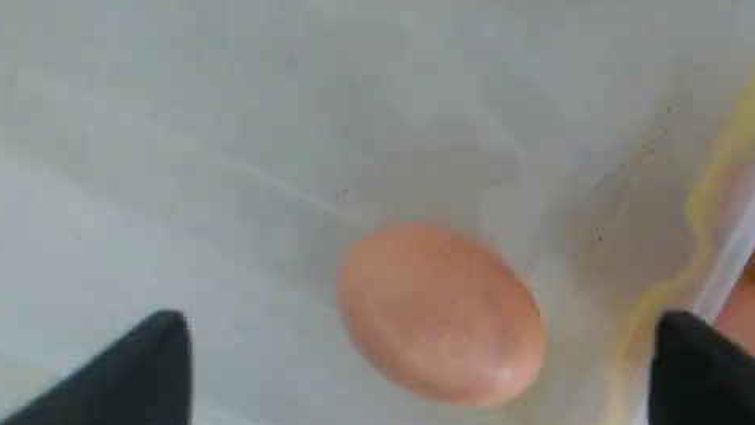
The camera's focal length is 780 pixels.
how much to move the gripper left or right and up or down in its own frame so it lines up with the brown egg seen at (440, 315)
0.3 cm to the right; 3.4 cm down

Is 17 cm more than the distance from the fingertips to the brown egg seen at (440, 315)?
yep

